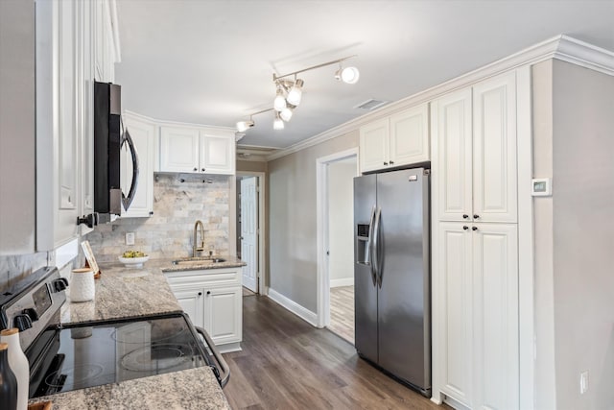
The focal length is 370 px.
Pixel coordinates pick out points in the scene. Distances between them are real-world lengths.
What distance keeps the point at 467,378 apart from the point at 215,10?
8.76 ft

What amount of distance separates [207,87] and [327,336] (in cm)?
289

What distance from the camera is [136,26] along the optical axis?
5.91 feet

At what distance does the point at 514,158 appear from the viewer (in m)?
2.19

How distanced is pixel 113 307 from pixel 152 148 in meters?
2.26

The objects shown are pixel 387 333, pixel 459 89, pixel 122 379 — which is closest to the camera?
pixel 122 379

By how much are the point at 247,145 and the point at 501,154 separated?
3531 mm

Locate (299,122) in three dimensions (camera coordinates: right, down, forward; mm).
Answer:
(-74, -850, 3768)

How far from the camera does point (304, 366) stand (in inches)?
131

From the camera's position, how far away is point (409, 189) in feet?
9.38

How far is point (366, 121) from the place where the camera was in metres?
3.53

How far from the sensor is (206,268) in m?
3.55

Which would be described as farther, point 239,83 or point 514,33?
point 239,83

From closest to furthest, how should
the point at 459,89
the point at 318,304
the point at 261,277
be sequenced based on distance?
1. the point at 459,89
2. the point at 318,304
3. the point at 261,277

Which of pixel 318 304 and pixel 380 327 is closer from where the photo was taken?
pixel 380 327

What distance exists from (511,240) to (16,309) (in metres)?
2.34

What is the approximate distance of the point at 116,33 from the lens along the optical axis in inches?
69.1

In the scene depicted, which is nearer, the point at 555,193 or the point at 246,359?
the point at 555,193

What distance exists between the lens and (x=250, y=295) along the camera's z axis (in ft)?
19.8

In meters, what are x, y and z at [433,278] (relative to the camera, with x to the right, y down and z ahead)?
(0.95, 0.56, 2.75)

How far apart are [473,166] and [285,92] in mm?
1377

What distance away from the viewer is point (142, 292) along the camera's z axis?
2.20 m

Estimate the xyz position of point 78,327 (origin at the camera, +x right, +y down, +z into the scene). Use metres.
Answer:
(-0.94, 0.51, 1.51)
